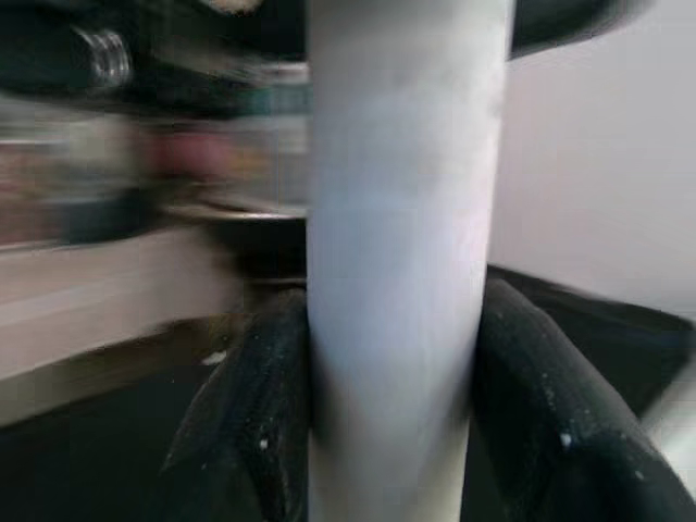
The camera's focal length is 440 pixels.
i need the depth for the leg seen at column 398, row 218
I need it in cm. About 6.6 cm.
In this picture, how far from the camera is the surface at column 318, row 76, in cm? About 6.9 cm.
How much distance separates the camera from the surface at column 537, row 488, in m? About 0.061 m.
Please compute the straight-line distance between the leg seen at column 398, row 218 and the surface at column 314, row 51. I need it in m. About 0.030 m.
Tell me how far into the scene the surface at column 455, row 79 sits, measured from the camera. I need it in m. About 0.062 m.
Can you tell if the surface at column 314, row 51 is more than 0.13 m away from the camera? No.
